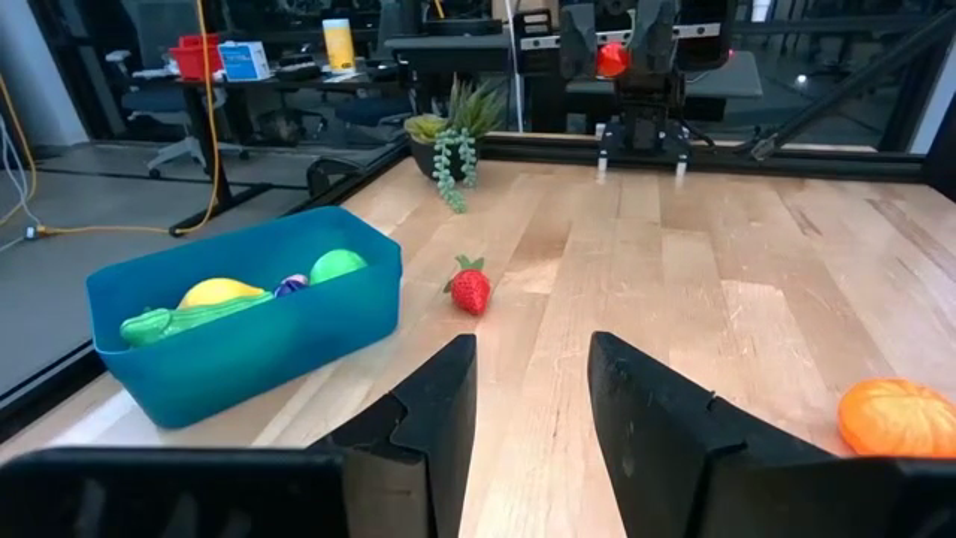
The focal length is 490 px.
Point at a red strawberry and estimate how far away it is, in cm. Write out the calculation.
Position in the image: (469, 286)
Opposite edges: (453, 278), (488, 290)
Size in pixels = √((488 − 453)² + (290 − 278)²) = 37 px
Actual size ≈ 2.9 cm
Distance from the camera = focal length × actual size ÷ size in pixels = 490 × 2.9 ÷ 37 = 38.4 cm
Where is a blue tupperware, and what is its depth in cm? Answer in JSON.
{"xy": [224, 360], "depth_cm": 28.7}
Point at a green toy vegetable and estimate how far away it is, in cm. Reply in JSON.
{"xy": [154, 326], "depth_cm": 28.9}
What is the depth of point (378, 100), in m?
2.91
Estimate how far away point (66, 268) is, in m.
2.22
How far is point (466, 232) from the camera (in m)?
0.52
